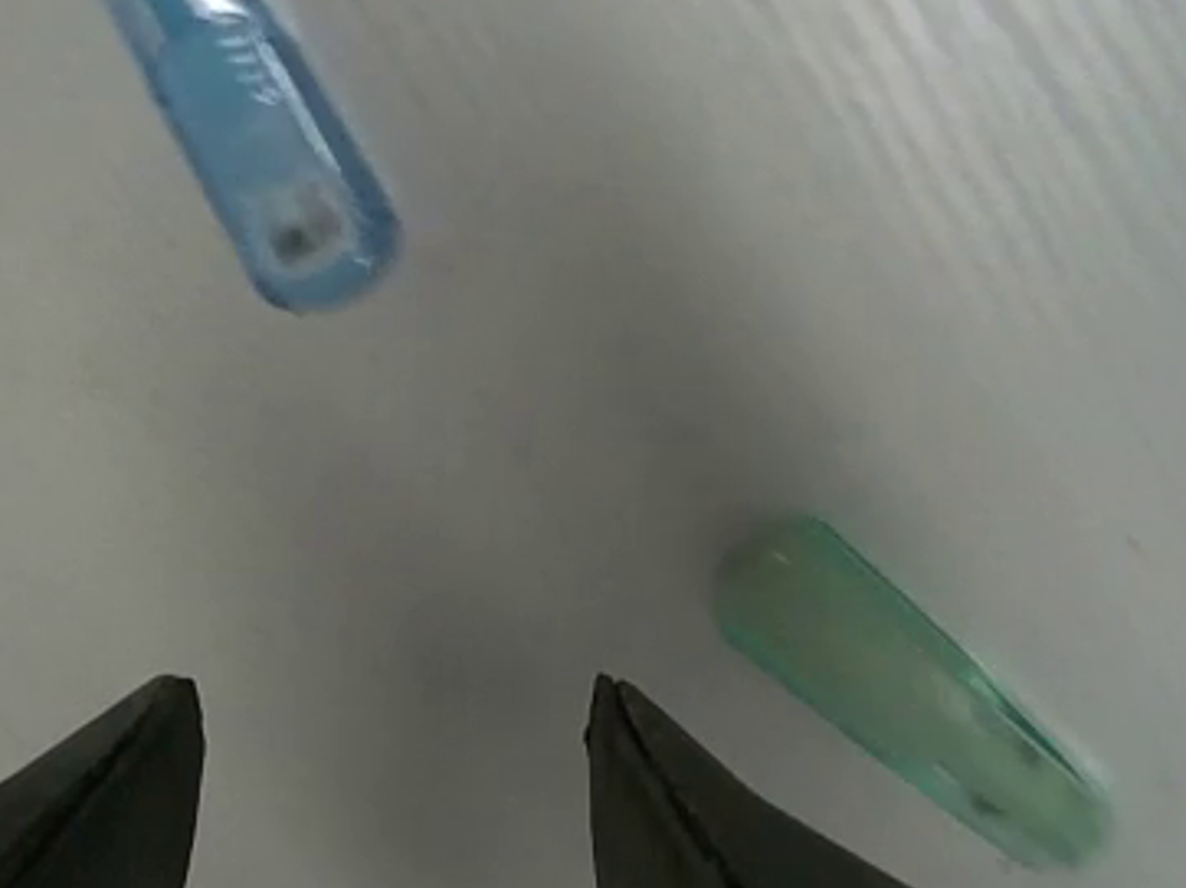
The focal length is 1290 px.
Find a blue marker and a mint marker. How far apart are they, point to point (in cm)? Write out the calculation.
Blue marker: pixel (224, 63), depth ~ 21.5 cm
Mint marker: pixel (909, 689), depth ~ 23.2 cm
Offset across the image ~ 16.1 cm
Depth offset = 23.2 - 21.5 = 1.7 cm
Total distance = sqrt(offset across the image**2 + depth offset**2) = sqrt(16.1**2 + 1.7**2) = 16.2 cm
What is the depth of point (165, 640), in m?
0.27
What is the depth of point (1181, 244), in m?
0.21
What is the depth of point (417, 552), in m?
0.25
